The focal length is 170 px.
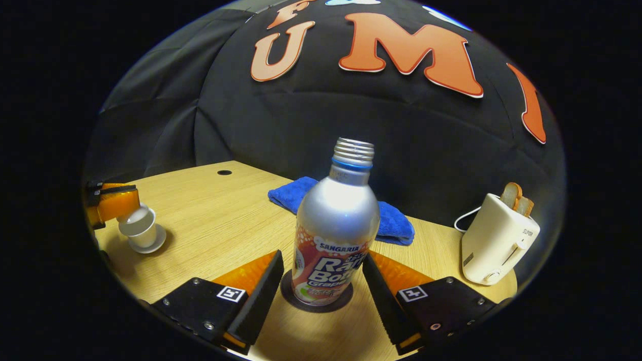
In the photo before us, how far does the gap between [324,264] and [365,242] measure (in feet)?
0.11

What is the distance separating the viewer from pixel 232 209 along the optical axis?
14.30 inches

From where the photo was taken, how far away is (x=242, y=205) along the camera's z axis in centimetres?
39.0

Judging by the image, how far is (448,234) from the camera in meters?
0.34

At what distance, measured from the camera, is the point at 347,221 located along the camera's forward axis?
8.9cm

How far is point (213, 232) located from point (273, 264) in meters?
0.25

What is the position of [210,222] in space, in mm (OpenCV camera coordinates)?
(-249, 107, 296)

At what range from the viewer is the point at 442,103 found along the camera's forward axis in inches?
10.51

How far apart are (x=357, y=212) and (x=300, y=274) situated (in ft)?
0.28

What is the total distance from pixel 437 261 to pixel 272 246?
352mm

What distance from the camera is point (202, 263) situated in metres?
0.19

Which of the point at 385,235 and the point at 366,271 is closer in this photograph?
the point at 366,271

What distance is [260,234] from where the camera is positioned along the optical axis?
0.972ft

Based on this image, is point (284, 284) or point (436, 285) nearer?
point (436, 285)

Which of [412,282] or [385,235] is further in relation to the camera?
[385,235]

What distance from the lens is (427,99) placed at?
0.924 ft

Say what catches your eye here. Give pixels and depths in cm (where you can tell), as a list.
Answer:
- coaster [323,308]
- cup [142,233]
- bottle [334,236]: 9.0 cm

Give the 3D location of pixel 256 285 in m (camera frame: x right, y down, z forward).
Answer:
(-0.043, 0.078, 0.080)
